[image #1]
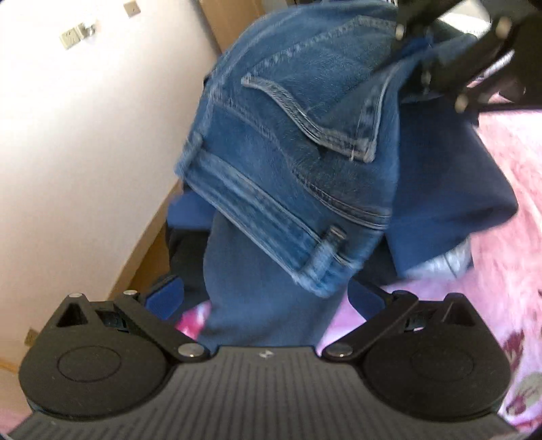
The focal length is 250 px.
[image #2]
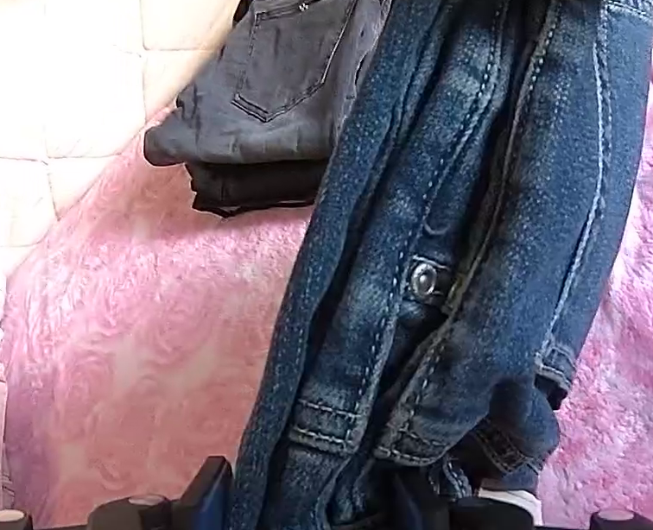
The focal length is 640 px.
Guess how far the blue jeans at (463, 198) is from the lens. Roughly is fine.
12cm

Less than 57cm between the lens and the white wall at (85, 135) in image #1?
No

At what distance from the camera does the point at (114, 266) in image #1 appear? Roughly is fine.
105cm

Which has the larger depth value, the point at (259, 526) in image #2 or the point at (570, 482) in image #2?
The point at (570, 482) in image #2

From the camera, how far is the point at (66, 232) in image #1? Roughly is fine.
81cm

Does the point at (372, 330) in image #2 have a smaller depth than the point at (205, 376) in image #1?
No

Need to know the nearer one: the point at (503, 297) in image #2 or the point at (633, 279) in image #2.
The point at (503, 297) in image #2

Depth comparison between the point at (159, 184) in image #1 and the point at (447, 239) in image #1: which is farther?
The point at (159, 184) in image #1

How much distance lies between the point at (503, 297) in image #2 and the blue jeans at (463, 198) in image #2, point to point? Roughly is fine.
2cm

